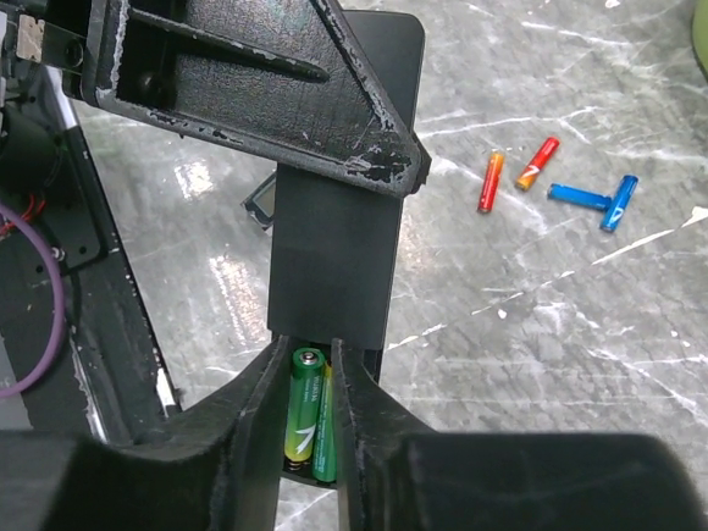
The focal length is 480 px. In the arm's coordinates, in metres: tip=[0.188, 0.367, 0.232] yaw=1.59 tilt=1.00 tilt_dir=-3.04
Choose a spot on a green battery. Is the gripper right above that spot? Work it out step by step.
Green battery: pixel (308, 359)
Spot straight below the gripper: (310, 349)
Error right in the image: about 0.000 m
Error up in the image: about -0.003 m
Image right, in the arm's axes = (cos(yaw), sin(yaw)) = (cos(1.59), sin(1.59)) = (-0.019, 1.000)
Image up, in the arm's axes = (-sin(yaw), cos(yaw)) = (-1.000, -0.019)
Move = error right * image right + error up * image up = 0.000 * (-0.019, 1.000) + (-0.003) * (-1.000, -0.019) = (0.003, 0.000) m
Goal = tip + move = (0.188, 0.367) + (0.003, 0.000) = (0.191, 0.367) m
Length of the move = sqrt(0.003^2 + 0.000^2) = 0.003 m
Lined up (within 0.02 m)? 0.003 < 0.02, so yes
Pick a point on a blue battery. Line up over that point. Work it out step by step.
Blue battery: pixel (612, 220)
Spot straight below the gripper: (310, 349)
Error right in the image: about 0.186 m
Error up in the image: about 0.093 m
Image right, in the arm's axes = (cos(yaw), sin(yaw)) = (cos(1.59), sin(1.59)) = (-0.019, 1.000)
Image up, in the arm's axes = (-sin(yaw), cos(yaw)) = (-1.000, -0.019)
Move = error right * image right + error up * image up = 0.186 * (-0.019, 1.000) + 0.093 * (-1.000, -0.019) = (-0.097, 0.184) m
Goal = tip + move = (0.188, 0.367) + (-0.097, 0.184) = (0.091, 0.551) m
Length of the move = sqrt((-0.097)^2 + 0.184^2) = 0.208 m
Already lined up (within 0.02 m)? 0.208 >= 0.02, so no
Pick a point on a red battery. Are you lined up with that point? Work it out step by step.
Red battery: pixel (549, 147)
Spot straight below the gripper: (310, 349)
Error right in the image: about 0.145 m
Error up in the image: about 0.149 m
Image right, in the arm's axes = (cos(yaw), sin(yaw)) = (cos(1.59), sin(1.59)) = (-0.019, 1.000)
Image up, in the arm's axes = (-sin(yaw), cos(yaw)) = (-1.000, -0.019)
Move = error right * image right + error up * image up = 0.145 * (-0.019, 1.000) + 0.149 * (-1.000, -0.019) = (-0.152, 0.142) m
Goal = tip + move = (0.188, 0.367) + (-0.152, 0.142) = (0.036, 0.509) m
Length of the move = sqrt((-0.152)^2 + 0.142^2) = 0.208 m
Lined up (within 0.02 m)? 0.208 >= 0.02, so no
